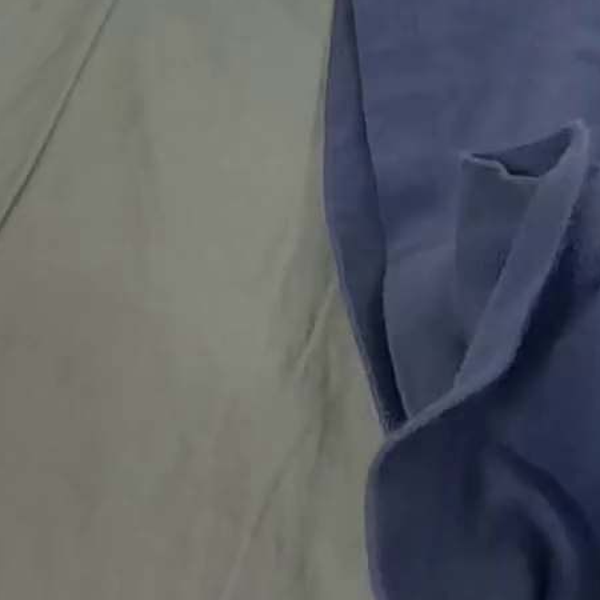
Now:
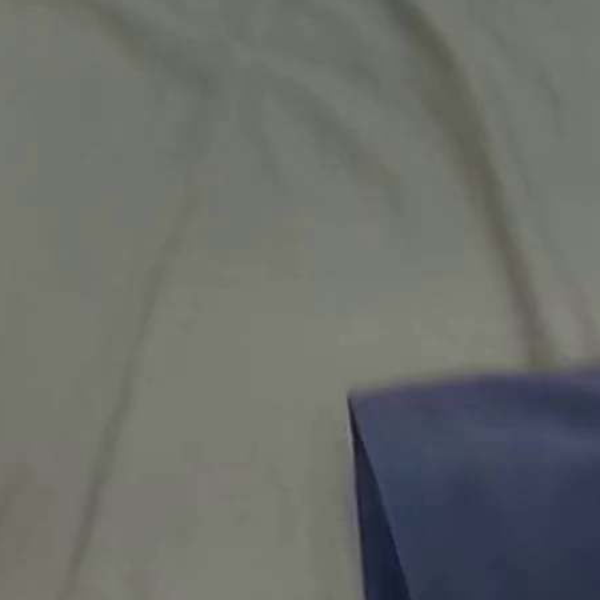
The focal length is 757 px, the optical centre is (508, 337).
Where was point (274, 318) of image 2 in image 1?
[99, 303]
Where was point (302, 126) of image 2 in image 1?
[185, 42]
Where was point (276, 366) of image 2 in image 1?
[92, 368]
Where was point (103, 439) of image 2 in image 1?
out of view
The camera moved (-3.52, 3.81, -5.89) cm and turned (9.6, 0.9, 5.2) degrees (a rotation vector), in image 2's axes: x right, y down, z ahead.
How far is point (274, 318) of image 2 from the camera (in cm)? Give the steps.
In image 1: (99, 303)
Lens distortion: too large to triangulate
Depth ≈ 24.0 cm
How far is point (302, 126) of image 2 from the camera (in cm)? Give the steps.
In image 1: (185, 42)
Lens distortion: too large to triangulate
Depth ≈ 30.3 cm
